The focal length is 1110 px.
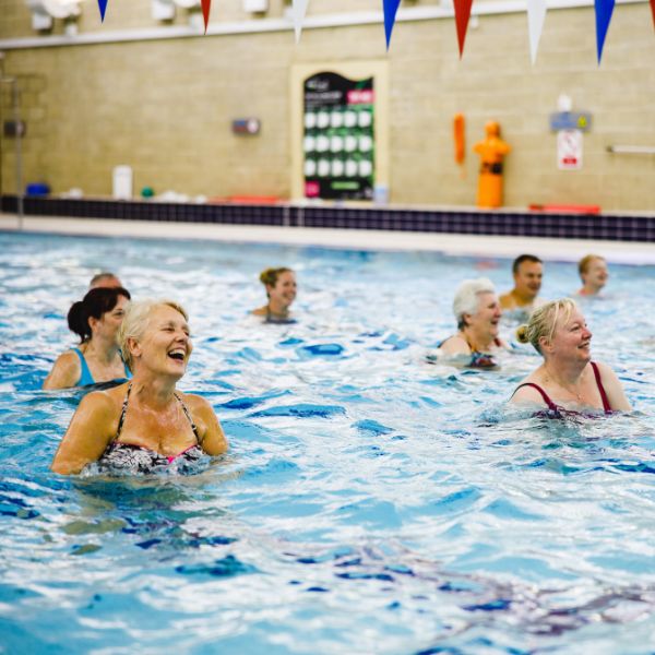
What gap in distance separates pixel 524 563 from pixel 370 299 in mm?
6942

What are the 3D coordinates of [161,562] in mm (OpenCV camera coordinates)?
(-570, 805, 3814)

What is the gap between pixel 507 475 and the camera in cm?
483

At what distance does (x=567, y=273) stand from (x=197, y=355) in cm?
555

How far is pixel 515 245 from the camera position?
1405 centimetres

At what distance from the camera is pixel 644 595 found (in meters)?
3.59

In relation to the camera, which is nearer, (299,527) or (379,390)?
(299,527)

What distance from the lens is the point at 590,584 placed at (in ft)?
12.1

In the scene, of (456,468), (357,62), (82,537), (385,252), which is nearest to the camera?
(82,537)

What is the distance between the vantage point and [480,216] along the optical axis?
50.8 feet

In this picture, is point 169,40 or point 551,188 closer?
point 551,188

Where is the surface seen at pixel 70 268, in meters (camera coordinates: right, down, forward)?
(-3.02, -0.70, 13.11)

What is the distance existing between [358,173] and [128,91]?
4.76 metres

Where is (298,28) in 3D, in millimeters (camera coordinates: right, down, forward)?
(-169, -1743, 6508)

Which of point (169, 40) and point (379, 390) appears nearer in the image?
point (379, 390)

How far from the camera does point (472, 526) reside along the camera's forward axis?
4.29 m

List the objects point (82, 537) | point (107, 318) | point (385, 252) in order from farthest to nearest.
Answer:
point (385, 252)
point (107, 318)
point (82, 537)

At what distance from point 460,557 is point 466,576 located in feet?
0.62

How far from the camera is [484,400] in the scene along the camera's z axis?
6.40m

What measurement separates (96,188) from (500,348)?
1374cm

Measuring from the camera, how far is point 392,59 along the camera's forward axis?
16516 millimetres

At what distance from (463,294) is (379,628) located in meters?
3.76

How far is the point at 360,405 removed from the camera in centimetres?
639
